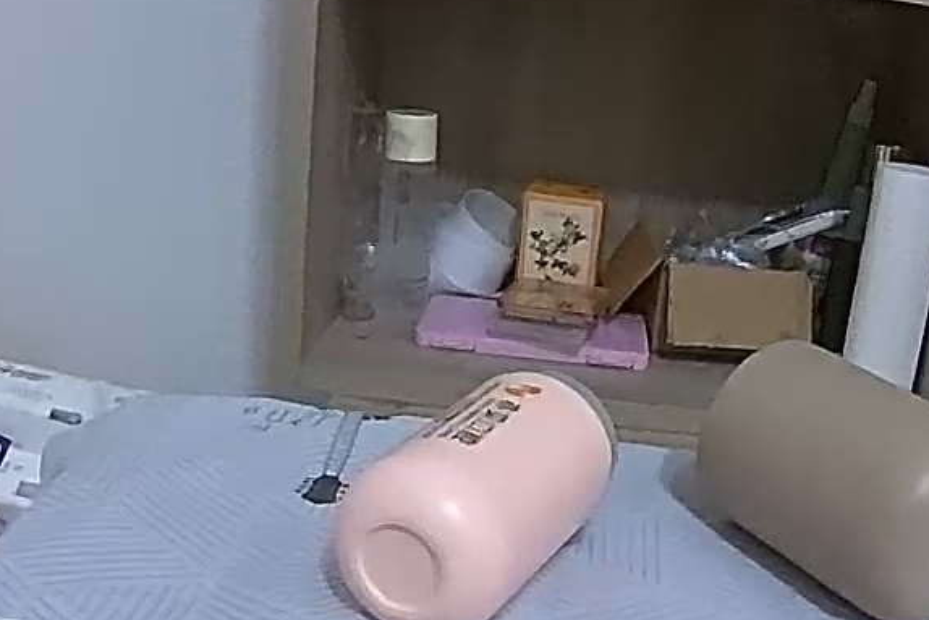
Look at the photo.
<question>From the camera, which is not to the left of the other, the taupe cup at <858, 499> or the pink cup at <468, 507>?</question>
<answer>The taupe cup.</answer>
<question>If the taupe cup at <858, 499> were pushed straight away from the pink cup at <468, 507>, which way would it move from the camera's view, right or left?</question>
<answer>Right.</answer>
